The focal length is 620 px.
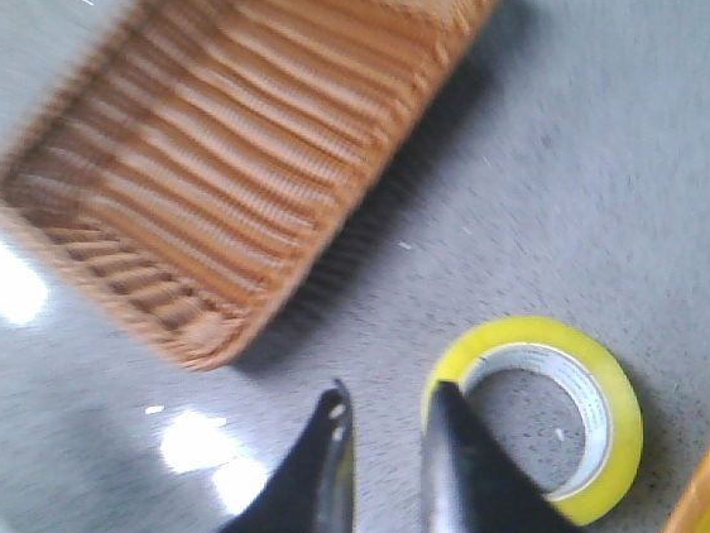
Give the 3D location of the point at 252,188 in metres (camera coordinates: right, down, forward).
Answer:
(-0.076, -0.057, 0.458)

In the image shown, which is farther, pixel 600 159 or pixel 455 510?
pixel 600 159

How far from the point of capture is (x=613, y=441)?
1.070ft

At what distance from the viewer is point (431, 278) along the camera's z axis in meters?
0.41

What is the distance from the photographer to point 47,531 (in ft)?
1.34

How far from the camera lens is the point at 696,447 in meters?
0.34

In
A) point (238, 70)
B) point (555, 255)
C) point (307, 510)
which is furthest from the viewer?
point (238, 70)

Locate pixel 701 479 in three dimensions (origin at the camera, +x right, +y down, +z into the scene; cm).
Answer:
(16.3, 10.0, 28.9)

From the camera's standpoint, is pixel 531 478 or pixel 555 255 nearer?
pixel 531 478

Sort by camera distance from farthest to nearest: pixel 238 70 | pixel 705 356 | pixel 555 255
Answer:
pixel 238 70 → pixel 555 255 → pixel 705 356

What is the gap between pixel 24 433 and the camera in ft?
1.44

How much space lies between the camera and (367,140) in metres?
0.45

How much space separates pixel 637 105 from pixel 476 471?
416 millimetres

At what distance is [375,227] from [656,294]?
18.6cm

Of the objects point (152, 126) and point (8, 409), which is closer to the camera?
point (8, 409)

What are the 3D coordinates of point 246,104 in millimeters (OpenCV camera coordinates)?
(-85, -127, 489)

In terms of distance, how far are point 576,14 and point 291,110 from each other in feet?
0.75

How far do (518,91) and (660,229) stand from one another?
14.3 centimetres

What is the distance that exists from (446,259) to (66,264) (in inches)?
9.88

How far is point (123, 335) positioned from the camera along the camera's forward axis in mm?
450

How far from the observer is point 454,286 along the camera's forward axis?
0.41 m

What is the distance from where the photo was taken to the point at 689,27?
1.451ft

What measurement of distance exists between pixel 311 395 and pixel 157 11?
32.5cm
